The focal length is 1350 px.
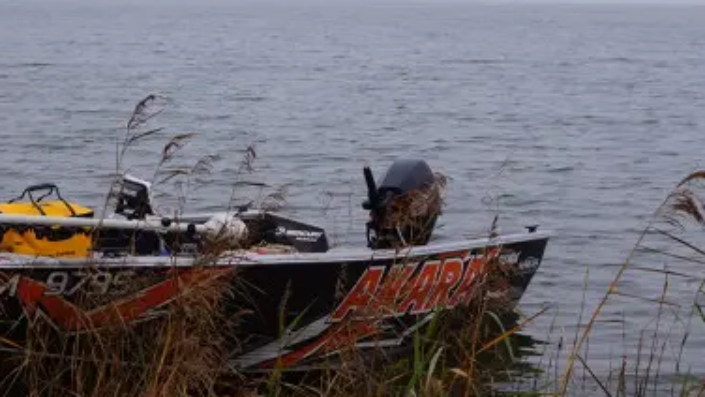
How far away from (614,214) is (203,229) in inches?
528

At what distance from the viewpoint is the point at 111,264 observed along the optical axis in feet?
21.4

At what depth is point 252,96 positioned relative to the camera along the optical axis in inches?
1479

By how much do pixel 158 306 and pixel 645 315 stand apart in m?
7.31

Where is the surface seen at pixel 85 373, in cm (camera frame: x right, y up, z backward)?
(-113, -74, -572)

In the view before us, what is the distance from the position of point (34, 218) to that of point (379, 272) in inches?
84.1

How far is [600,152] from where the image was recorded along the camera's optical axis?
25.6 metres

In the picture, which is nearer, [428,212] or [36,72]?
[428,212]

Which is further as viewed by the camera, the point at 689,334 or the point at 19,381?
the point at 689,334

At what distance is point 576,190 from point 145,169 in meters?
6.73

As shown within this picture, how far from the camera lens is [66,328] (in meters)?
5.74

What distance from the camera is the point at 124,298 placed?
187 inches

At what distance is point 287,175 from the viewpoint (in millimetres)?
19886

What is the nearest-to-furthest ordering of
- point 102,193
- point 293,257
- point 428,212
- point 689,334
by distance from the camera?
point 428,212, point 293,257, point 689,334, point 102,193

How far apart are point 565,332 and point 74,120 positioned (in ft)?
65.5

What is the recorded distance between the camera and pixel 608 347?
10.4m

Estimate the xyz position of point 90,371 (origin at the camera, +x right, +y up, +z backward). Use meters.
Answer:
(-1.12, -0.74, -5.76)

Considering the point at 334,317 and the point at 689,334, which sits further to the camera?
the point at 689,334

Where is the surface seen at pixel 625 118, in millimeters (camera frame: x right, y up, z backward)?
(6840, 2007, -34061)

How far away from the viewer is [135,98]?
36.5 m

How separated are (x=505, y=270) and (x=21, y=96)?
1260 inches

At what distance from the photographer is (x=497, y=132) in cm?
2927

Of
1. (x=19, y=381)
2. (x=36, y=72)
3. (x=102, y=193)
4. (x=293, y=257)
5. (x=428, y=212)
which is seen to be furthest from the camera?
(x=36, y=72)
